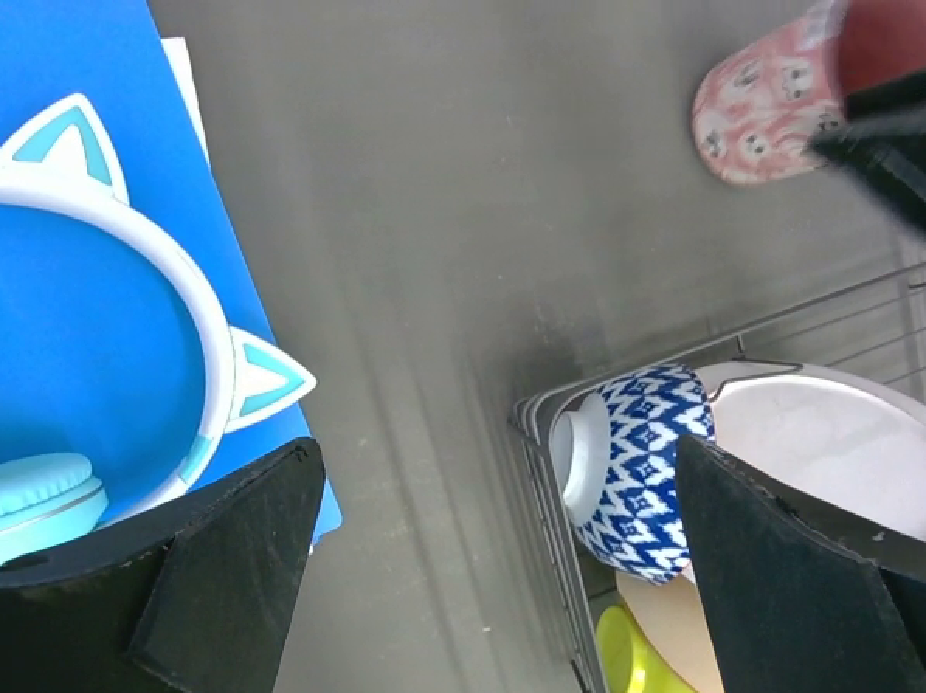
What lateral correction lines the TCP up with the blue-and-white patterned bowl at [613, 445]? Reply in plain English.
Relative to the jaws, the side-to-side position of the blue-and-white patterned bowl at [613, 445] is 5.6 centimetres to the right.

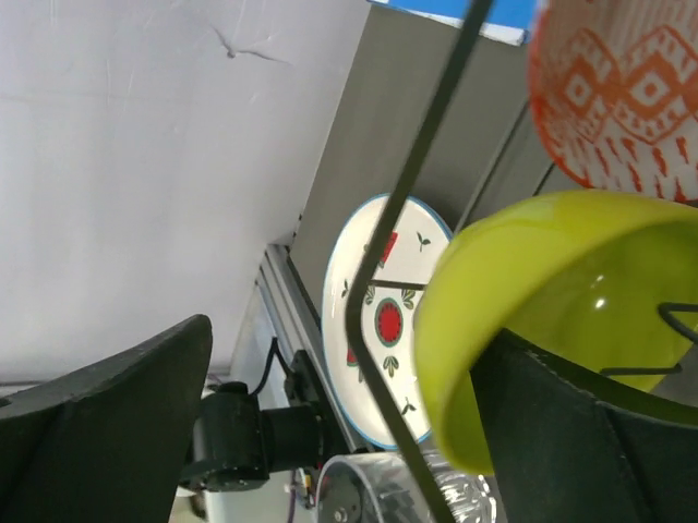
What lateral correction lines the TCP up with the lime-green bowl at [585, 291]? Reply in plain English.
Relative to the jaws, the side-to-side position of the lime-green bowl at [585, 291] is 9.6 centimetres to the right.

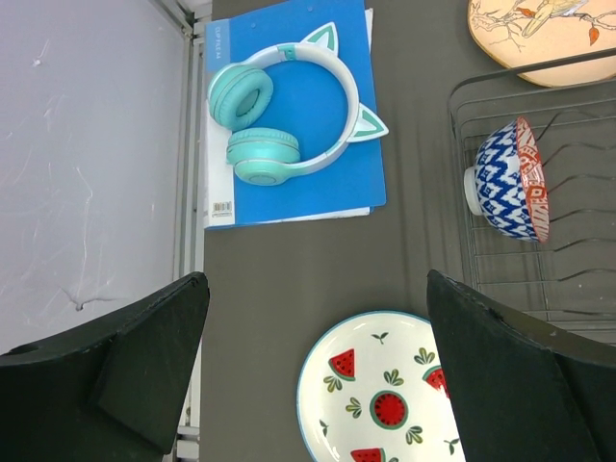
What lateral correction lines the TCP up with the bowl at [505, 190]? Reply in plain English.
Relative to the jaws, the side-to-side position of the bowl at [505, 190] is 15.7 centimetres to the right.

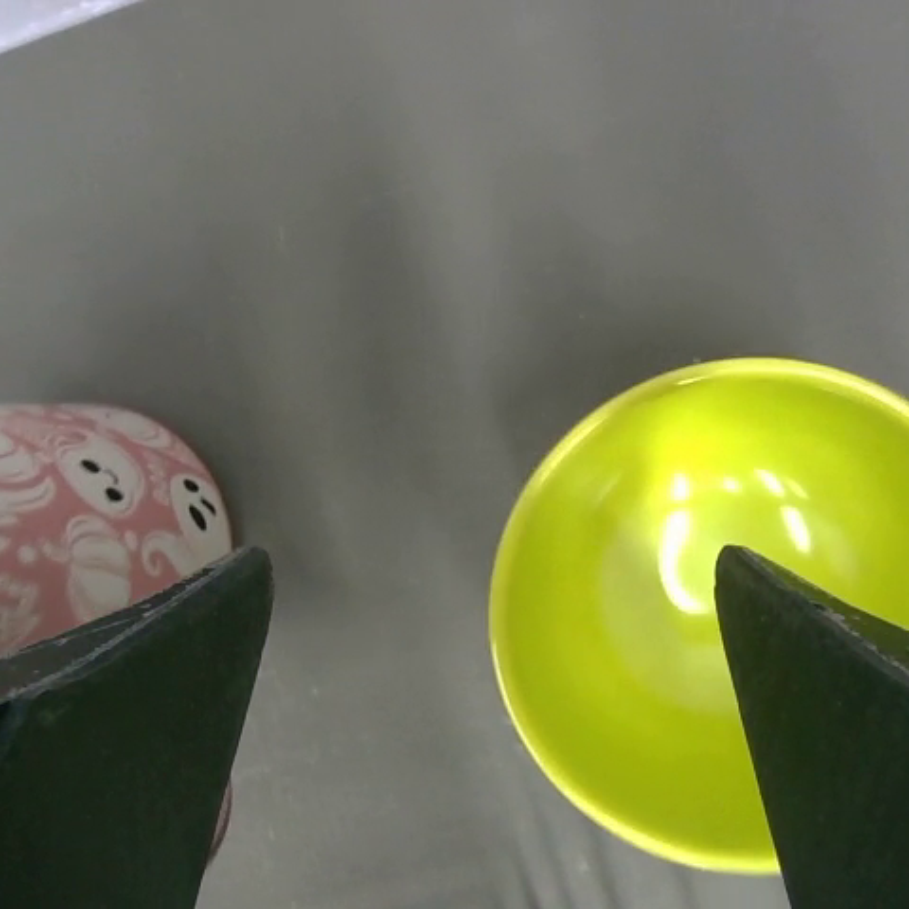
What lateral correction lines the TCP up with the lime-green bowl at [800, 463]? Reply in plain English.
Relative to the jaws, the side-to-side position of the lime-green bowl at [800, 463] is 7.3 centimetres to the right.

